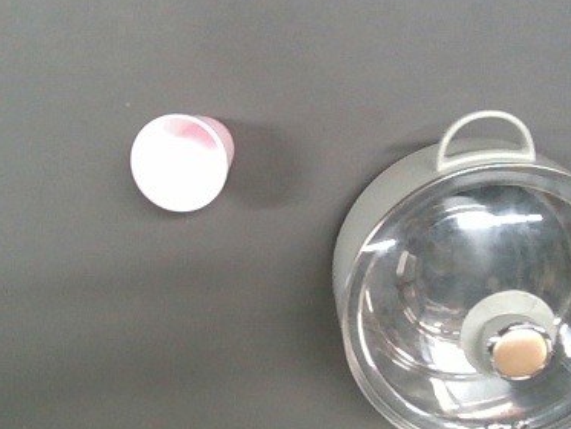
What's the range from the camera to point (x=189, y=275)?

approx. 58.8 centimetres

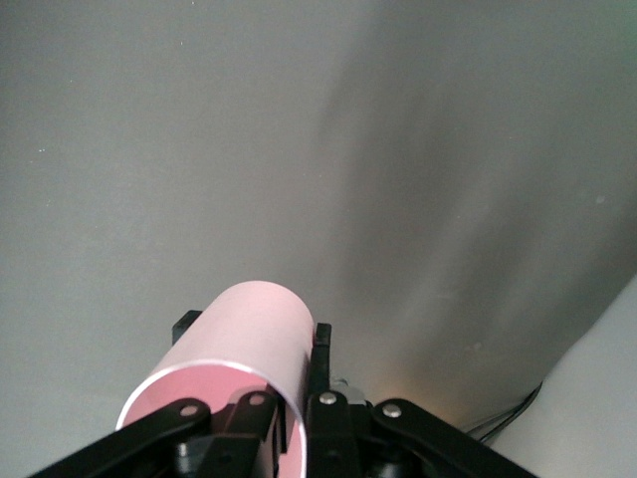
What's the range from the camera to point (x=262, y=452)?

approx. 9.5 centimetres

